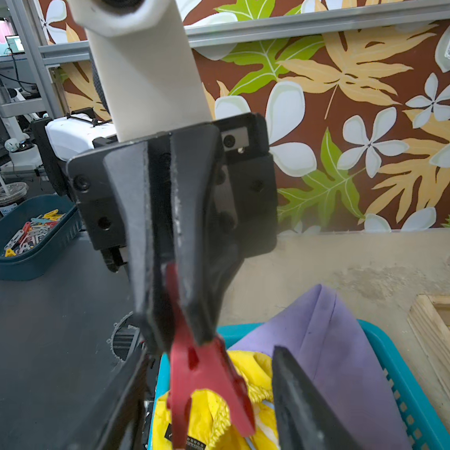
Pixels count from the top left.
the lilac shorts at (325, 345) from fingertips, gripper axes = Right: 12.2 cm, down: 15.7 cm, forward: 13.2 cm.
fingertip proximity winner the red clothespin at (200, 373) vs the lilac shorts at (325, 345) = The red clothespin.
